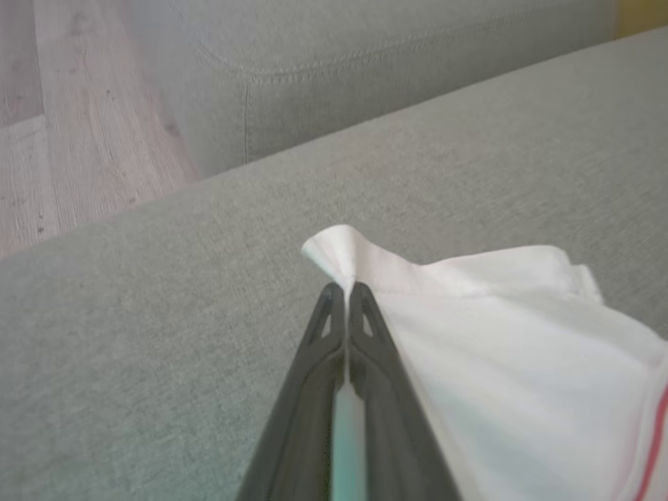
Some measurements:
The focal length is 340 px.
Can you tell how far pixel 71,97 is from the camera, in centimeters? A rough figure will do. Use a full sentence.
Pixel 71,97 lies at roughly 78 centimetres from the camera.
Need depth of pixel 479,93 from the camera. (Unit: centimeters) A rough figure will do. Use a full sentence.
The camera is separated from pixel 479,93 by 23 centimetres.
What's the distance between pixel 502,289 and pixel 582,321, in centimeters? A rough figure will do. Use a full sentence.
The actual distance between pixel 502,289 and pixel 582,321 is close to 3 centimetres.
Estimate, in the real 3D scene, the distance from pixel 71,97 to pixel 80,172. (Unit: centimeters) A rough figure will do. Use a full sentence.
Taking depth into account, pixel 71,97 and pixel 80,172 are 25 centimetres apart.
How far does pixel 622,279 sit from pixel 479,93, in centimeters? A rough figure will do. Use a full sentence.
From pixel 479,93 to pixel 622,279 it is 15 centimetres.
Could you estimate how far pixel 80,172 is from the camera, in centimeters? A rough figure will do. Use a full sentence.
The camera is separated from pixel 80,172 by 67 centimetres.
